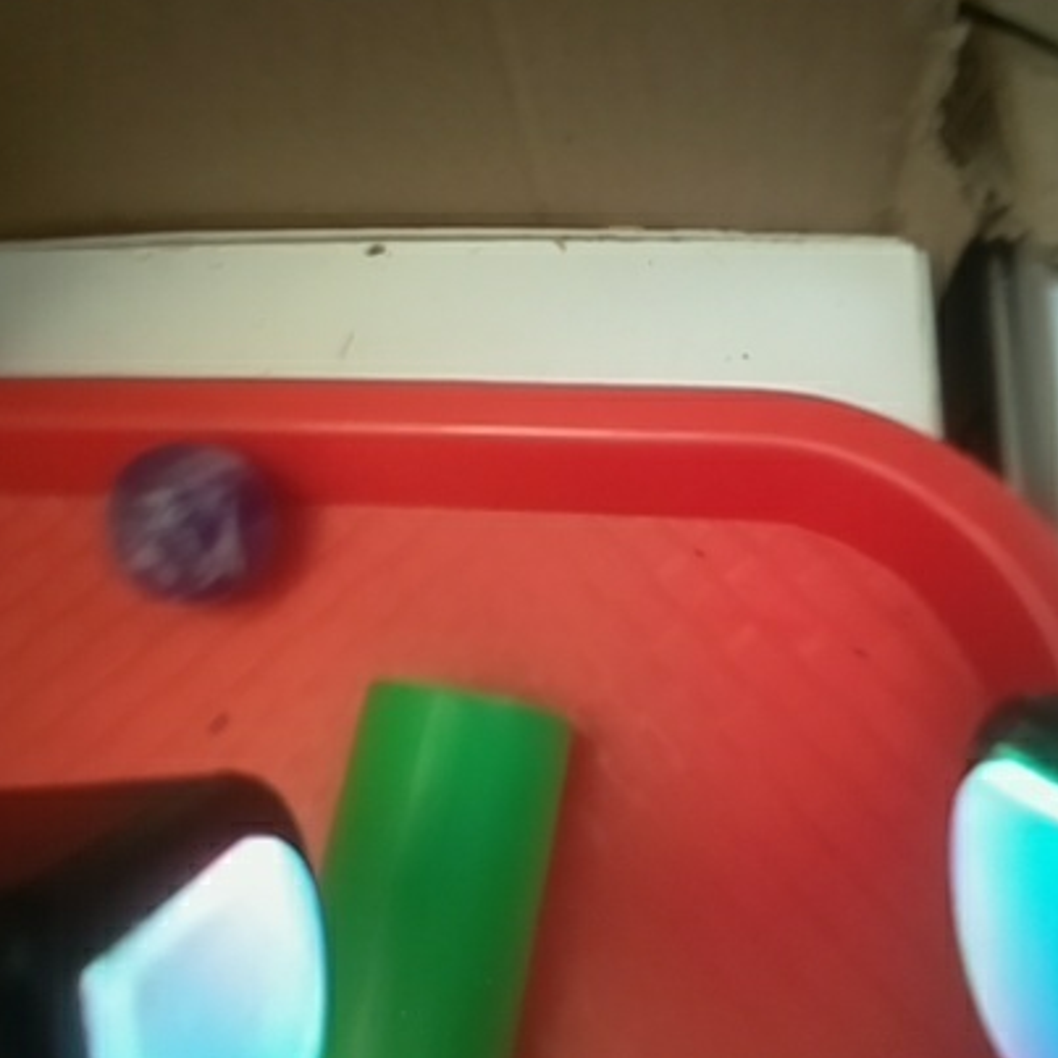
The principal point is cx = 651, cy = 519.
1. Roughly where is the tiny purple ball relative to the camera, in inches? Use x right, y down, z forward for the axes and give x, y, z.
(-2.7, 0.1, 5.1)
